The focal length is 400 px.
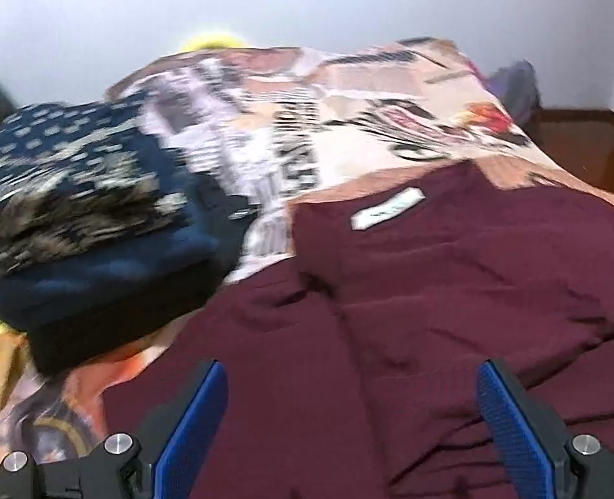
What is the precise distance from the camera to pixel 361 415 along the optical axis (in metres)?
0.222

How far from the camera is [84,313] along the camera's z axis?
331 millimetres

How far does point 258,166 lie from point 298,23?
1.139 metres

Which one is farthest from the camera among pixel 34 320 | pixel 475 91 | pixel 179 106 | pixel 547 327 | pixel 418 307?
pixel 475 91

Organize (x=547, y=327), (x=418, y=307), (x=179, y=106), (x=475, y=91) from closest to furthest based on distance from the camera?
(x=547, y=327), (x=418, y=307), (x=179, y=106), (x=475, y=91)

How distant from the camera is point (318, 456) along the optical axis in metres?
0.205

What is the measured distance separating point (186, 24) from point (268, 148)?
1.119m

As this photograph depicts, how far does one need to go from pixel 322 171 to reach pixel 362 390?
9.70 inches

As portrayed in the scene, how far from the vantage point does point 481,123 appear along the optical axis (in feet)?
1.978

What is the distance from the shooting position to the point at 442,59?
29.10 inches

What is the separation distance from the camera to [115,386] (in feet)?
1.010

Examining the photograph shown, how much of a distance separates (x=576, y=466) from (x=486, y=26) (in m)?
1.815

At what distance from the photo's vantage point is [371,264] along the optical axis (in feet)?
0.992

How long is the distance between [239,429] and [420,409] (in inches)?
4.50

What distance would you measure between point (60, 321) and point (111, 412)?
0.106 meters

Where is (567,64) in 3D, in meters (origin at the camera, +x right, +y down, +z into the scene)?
(1.293, -0.969, 1.534)

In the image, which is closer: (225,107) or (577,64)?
(225,107)

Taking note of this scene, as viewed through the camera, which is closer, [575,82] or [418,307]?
[418,307]

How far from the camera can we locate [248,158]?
479 millimetres

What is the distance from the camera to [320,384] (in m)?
0.247

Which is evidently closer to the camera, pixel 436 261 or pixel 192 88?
pixel 436 261

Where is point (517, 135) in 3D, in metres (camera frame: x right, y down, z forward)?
(0.347, -0.195, 0.575)

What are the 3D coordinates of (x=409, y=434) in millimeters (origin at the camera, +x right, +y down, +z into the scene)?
(56, 105, 200)
